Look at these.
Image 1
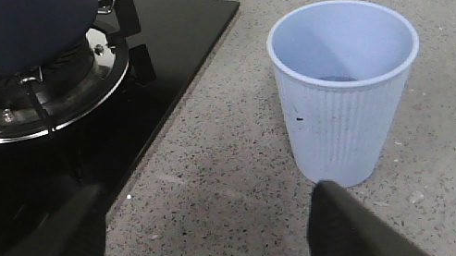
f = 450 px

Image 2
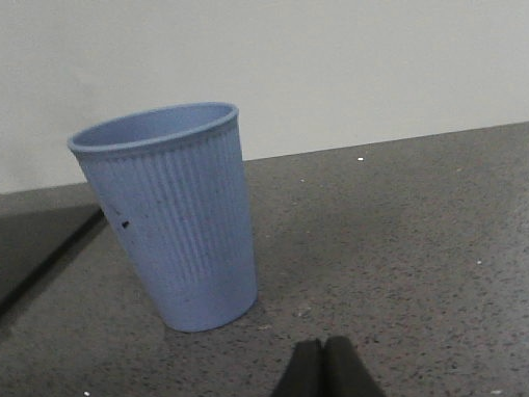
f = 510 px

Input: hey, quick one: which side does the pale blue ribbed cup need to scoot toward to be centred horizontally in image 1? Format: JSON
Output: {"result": "left"}
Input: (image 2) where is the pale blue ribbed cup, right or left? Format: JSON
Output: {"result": "left"}
